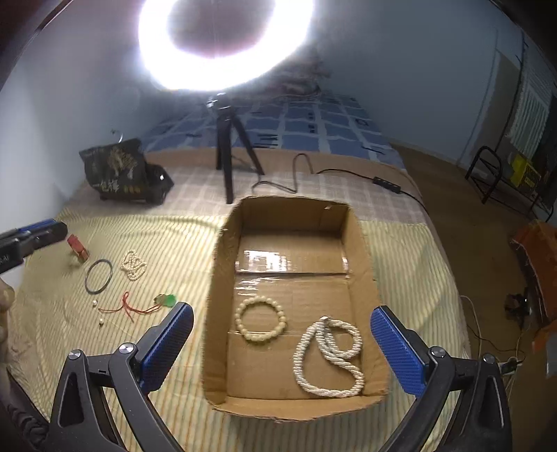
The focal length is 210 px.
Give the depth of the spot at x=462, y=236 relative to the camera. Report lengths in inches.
33.3 inches

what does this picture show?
it shows a divided brown box and some small bracelet-like items on a striped mat in a bedroom, with black gripper parts at the edges.

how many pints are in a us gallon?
8 pints

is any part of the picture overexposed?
yes, the ring light at the top

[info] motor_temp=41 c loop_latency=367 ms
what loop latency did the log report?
367 ms

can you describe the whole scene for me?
an open brown box with dividers sits on a striped mat, with a beaded loop and a white cord in separate compartments. more small items, including a dark loop and a red cord, are spread out to the left of it. behind the mat there's a ring light on a tripod, a black bag and a bed with blue patterned bedding.

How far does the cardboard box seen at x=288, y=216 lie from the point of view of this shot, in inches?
12.4 inches

